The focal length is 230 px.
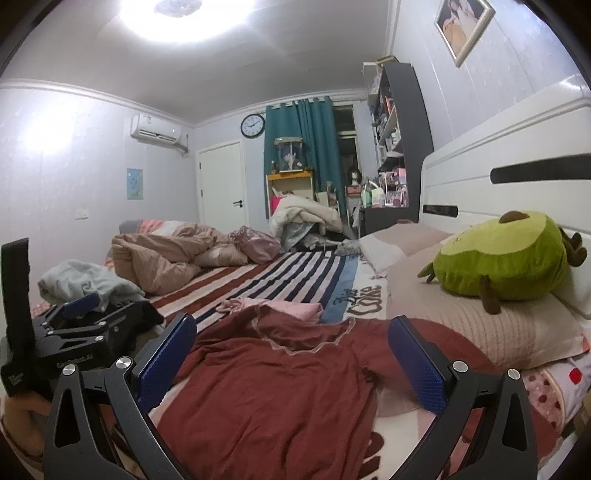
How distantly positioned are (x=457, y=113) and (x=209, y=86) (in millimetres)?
2926

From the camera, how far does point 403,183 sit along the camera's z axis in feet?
6.356

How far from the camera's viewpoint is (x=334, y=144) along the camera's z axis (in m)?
2.908

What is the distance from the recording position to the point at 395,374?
28.1 centimetres

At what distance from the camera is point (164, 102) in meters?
2.407

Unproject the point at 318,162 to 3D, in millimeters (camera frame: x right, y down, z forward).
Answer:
(395, -1231, 3006)

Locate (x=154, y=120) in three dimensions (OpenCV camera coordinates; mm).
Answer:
(-1917, -1821, 2395)

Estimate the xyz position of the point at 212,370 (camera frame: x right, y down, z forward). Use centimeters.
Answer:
(-15.7, 24.3, 39.3)

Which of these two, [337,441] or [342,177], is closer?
[337,441]

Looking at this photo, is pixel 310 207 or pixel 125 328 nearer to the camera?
pixel 125 328

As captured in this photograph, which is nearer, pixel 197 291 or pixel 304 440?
pixel 304 440

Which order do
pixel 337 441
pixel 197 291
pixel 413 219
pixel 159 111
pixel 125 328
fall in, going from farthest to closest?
pixel 159 111 > pixel 413 219 > pixel 197 291 > pixel 337 441 > pixel 125 328

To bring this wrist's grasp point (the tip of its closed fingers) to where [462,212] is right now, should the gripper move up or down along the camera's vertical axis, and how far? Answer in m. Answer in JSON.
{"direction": "up", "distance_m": 0.204}

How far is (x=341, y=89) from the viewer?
2755mm

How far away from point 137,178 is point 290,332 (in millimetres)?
2990

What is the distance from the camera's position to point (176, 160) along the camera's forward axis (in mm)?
3110

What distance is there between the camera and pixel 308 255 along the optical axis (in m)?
1.469

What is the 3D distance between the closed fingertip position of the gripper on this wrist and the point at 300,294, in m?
0.705

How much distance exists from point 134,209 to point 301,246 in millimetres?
2166

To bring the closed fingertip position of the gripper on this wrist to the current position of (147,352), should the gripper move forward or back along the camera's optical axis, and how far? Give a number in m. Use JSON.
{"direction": "back", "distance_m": 0.046}

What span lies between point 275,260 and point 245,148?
2644 millimetres

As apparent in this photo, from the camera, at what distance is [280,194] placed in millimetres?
3168

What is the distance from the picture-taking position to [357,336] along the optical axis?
1.556 ft

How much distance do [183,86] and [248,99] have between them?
1.092 meters

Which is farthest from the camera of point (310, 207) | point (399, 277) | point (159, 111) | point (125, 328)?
point (159, 111)

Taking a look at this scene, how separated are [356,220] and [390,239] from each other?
2.760 ft

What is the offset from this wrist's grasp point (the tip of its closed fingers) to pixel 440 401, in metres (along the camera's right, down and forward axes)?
(0.058, 0.023, -0.069)
